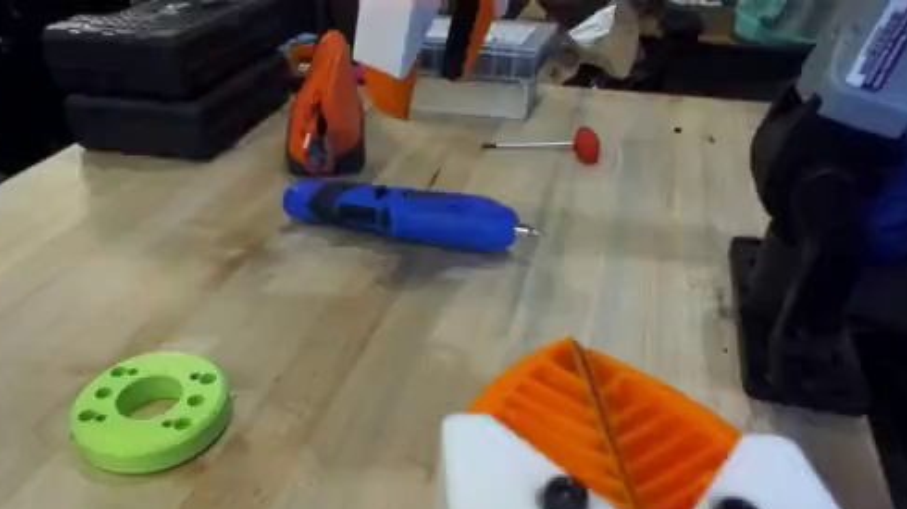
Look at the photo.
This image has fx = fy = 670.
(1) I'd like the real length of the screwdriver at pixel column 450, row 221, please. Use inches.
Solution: 8.6 inches end to end.
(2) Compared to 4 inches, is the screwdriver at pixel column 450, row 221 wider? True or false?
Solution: False.
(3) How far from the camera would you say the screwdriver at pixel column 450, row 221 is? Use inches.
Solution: Around 21.2 inches.
